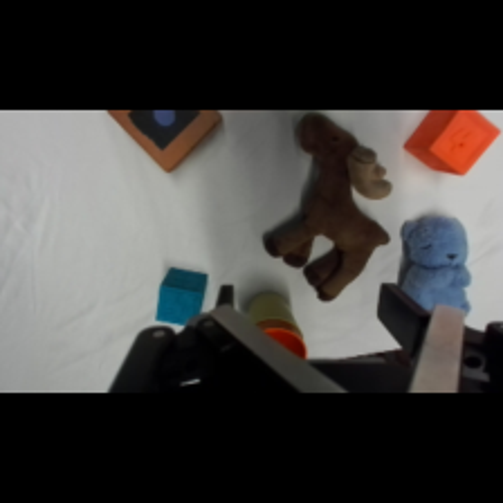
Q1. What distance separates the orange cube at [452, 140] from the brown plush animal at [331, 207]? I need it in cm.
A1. 14.4 cm

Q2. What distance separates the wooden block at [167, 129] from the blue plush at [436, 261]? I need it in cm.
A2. 35.3 cm

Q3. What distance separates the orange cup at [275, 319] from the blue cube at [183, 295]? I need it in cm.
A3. 12.4 cm

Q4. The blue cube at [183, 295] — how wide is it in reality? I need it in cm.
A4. 5.2 cm

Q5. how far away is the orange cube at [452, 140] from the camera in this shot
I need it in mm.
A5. 292 mm

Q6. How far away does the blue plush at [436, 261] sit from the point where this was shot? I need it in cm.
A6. 33.6 cm

